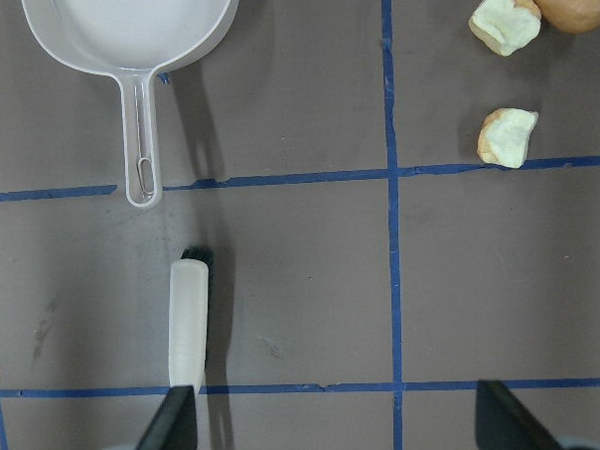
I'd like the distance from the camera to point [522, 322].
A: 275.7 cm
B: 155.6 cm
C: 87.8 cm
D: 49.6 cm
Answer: D
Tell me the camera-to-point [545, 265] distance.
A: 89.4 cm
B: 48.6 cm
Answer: B
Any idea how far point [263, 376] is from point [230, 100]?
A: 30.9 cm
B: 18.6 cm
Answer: A
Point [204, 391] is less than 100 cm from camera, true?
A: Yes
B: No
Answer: A
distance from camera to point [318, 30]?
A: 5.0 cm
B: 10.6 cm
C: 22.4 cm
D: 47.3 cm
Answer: D
